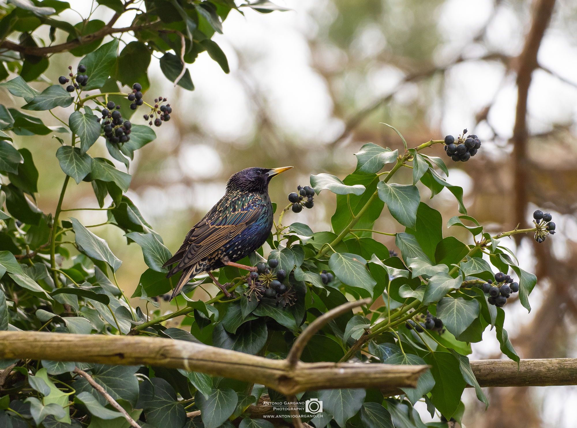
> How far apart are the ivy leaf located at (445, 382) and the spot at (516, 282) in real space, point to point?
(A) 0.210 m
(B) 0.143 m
(B) 0.143 m
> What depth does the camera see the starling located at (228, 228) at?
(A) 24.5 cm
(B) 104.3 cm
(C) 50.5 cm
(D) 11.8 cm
(B) 104.3 cm
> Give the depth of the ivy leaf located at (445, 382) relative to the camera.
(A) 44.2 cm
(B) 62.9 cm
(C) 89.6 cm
(C) 89.6 cm
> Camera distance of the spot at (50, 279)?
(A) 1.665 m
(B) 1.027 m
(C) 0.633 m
(B) 1.027 m
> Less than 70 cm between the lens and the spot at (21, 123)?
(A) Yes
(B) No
(B) No
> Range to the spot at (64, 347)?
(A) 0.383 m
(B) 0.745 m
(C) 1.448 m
(B) 0.745 m
